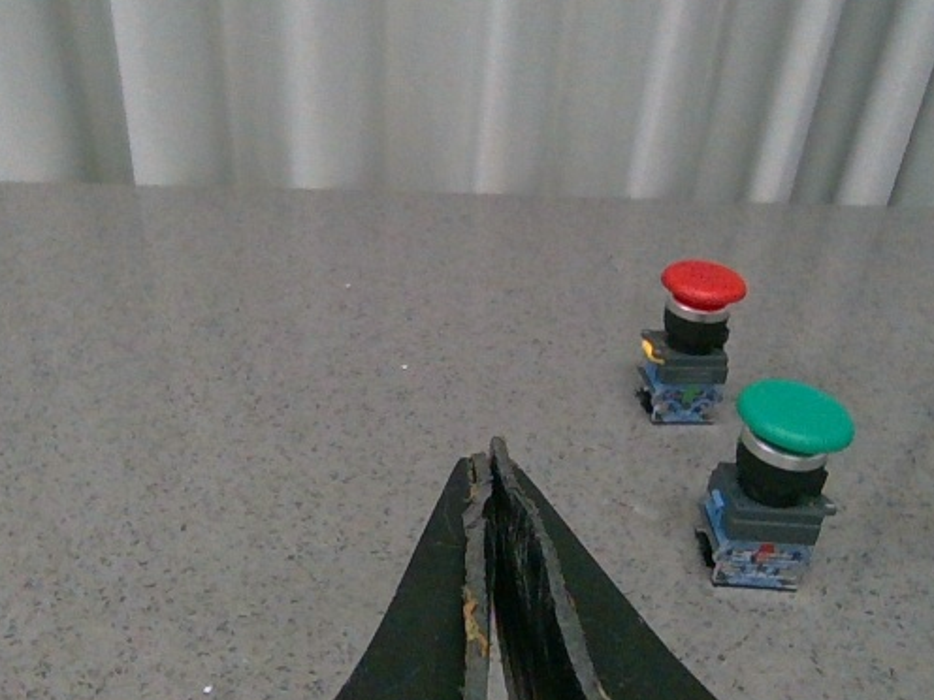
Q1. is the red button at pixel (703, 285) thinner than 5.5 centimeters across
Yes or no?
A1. yes

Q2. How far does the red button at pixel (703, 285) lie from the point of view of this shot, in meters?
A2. 0.336 meters or so.

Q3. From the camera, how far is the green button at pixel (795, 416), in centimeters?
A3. Depth: 24.9 centimeters.

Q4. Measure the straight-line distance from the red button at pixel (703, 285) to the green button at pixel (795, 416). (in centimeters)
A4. About 9.9 centimeters apart.

